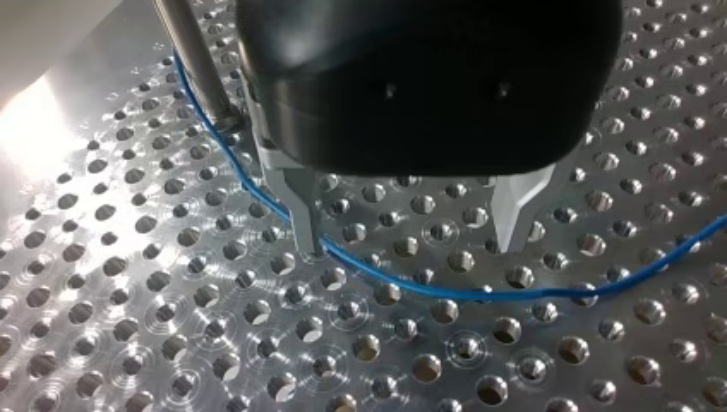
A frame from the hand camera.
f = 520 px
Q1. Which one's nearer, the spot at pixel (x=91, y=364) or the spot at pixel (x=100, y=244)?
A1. The spot at pixel (x=91, y=364).

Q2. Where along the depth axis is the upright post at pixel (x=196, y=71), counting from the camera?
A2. 20.4 cm.

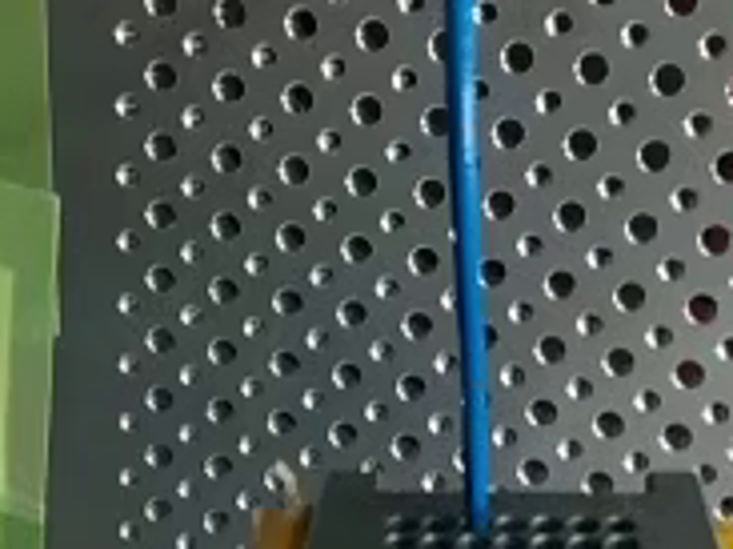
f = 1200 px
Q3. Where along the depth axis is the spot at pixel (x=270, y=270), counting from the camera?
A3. 36.3 cm.

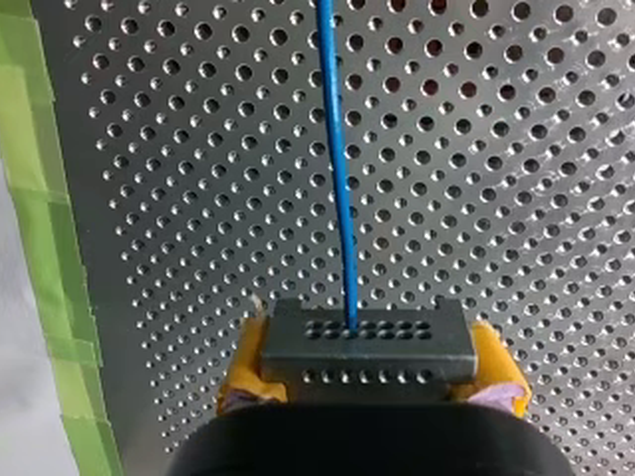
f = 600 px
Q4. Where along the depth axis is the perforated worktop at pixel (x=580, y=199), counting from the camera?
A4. 33.3 cm.

